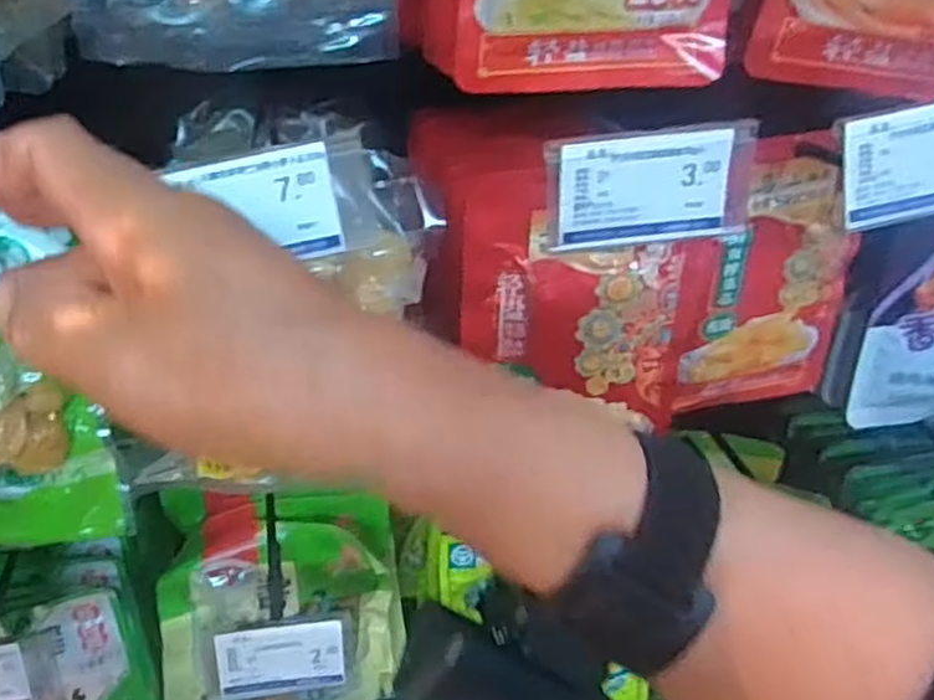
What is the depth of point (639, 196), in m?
0.306
